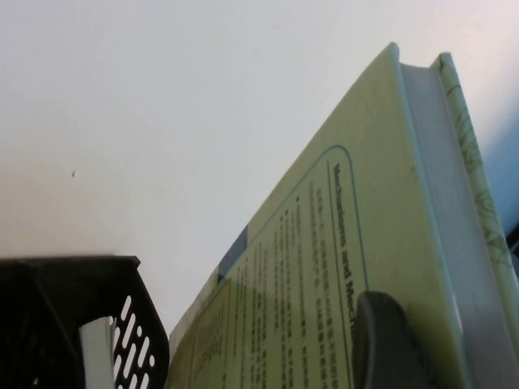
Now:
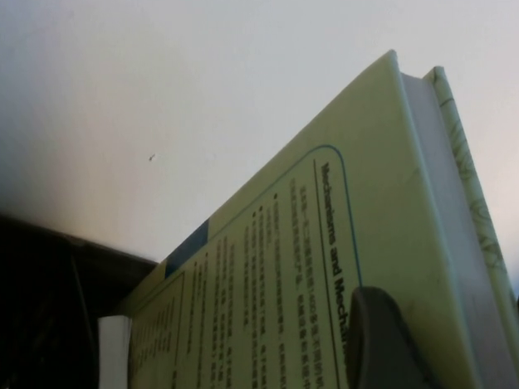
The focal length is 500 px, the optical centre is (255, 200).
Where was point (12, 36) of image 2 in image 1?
out of view
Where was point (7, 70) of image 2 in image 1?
out of view
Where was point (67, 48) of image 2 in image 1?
out of view
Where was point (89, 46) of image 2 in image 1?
out of view
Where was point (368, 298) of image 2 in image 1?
on the gripper
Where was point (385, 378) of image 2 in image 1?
on the gripper
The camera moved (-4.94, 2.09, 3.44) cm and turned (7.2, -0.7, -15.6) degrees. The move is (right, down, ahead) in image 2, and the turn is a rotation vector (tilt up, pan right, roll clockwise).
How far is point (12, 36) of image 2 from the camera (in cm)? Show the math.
Same point in image 1: out of view, so can't triangulate
Estimated depth ≈ 24.1 cm
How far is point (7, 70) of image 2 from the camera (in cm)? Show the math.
Same point in image 1: out of view, so can't triangulate
Estimated depth ≈ 25.0 cm
